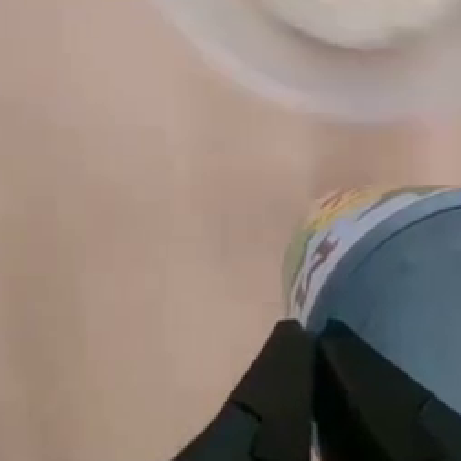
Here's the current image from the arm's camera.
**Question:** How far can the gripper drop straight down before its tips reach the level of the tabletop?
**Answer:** To bring its tips level with the tabletop, the hand must descend 14.8 cm.

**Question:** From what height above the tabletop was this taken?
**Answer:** The lens's height over the tabletop is 25.3 cm.

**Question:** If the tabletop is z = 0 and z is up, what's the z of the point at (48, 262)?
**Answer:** Measured up from the tabletop, the point at (48, 262) is at 0.0 cm.

